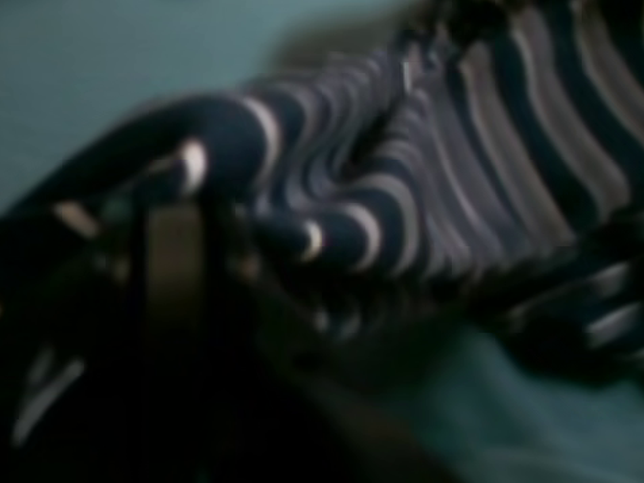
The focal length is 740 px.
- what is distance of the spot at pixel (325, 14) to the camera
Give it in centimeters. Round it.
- around 43 centimeters
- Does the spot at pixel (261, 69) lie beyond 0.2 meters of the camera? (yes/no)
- yes
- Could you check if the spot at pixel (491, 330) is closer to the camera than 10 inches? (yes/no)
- no
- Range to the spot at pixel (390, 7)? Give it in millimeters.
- around 458 millimeters
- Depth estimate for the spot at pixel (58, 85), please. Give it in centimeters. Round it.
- around 34 centimeters
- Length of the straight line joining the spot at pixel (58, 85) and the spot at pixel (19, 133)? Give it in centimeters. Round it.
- around 3 centimeters
